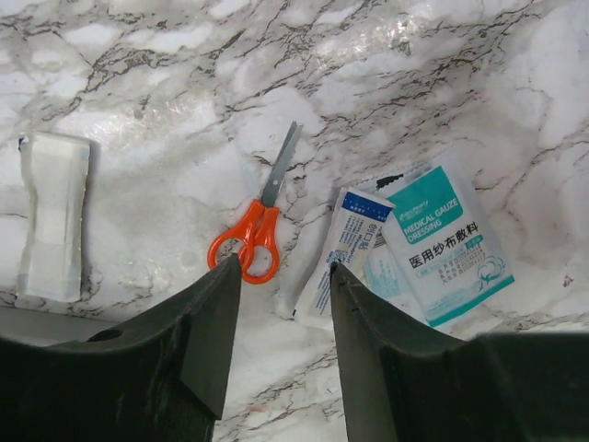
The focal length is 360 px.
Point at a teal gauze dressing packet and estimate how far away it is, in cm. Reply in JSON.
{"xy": [444, 241], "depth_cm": 20.7}
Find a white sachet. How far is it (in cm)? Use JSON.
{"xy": [339, 250], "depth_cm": 19.3}
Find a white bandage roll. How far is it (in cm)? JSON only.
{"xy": [51, 217], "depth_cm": 17.5}
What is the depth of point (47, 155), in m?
0.166
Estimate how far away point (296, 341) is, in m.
0.223
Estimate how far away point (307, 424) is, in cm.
24.4
